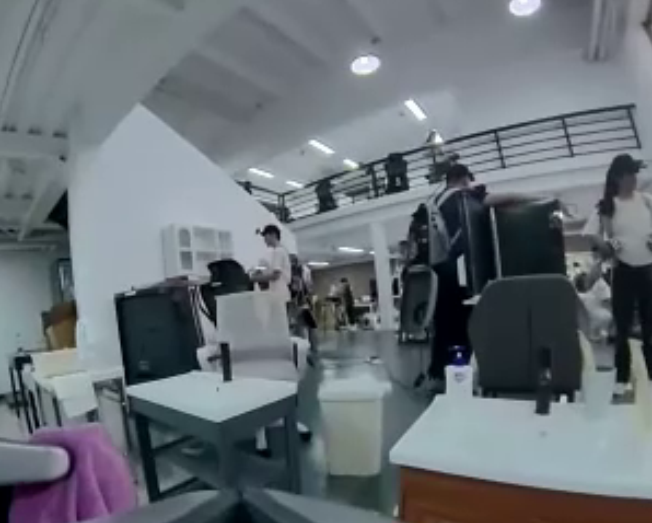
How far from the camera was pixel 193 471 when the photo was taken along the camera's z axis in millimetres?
1118

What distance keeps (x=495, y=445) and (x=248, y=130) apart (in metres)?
8.47

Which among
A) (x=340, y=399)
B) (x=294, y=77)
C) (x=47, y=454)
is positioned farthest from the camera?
(x=294, y=77)

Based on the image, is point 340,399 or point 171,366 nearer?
point 340,399

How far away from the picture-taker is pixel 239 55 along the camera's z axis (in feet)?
19.95

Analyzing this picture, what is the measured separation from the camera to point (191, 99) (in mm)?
6880

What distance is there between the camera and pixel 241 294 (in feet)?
6.75

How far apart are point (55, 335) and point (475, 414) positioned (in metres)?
3.80

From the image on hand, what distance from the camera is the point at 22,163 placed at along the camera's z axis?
256.3cm

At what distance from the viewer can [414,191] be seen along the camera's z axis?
6843 millimetres

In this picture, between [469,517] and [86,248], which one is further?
[86,248]

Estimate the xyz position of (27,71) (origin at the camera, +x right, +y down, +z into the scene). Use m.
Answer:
(-1.910, -1.451, 1.599)

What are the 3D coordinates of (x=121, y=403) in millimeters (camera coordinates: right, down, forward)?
(-1347, 929, 1773)

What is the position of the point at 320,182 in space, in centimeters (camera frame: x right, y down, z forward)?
(-10.1, -189.6, 810.8)

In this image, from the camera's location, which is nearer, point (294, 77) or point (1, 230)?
point (1, 230)

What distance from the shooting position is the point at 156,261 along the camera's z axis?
3.60 meters

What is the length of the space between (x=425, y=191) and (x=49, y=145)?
6233mm

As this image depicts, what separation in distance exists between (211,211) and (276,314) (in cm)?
301.1

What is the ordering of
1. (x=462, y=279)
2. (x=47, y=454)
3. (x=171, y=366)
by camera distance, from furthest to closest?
(x=171, y=366)
(x=462, y=279)
(x=47, y=454)

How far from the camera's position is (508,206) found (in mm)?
1806

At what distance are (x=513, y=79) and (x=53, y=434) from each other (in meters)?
7.62

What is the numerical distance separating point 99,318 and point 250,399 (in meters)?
1.98

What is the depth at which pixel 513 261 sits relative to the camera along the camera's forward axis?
176.8 centimetres
